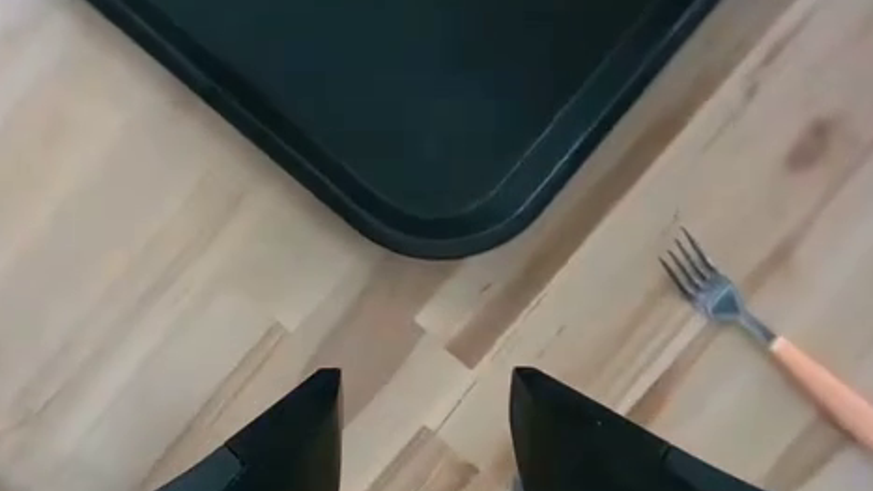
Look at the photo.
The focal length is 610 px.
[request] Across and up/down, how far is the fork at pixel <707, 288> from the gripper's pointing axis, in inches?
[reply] It's 7.1 inches right and 2.4 inches down.
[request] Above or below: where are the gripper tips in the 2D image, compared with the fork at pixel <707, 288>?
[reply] The gripper tips appear below the fork at pixel <707, 288> in the 2D image.
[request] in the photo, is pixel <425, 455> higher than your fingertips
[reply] No.
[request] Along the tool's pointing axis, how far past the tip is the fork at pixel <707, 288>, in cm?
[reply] 23.3 centimeters along the approach axis.
